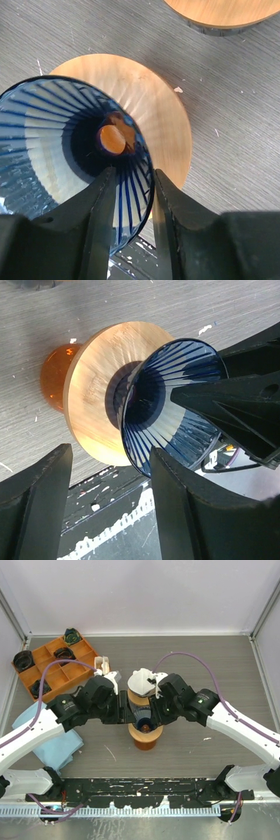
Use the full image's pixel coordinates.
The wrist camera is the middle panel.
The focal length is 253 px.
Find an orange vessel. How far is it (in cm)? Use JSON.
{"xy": [54, 379], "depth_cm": 29.7}
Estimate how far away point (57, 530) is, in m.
0.12
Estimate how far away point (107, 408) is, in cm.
19.6
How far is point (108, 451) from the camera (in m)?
0.21
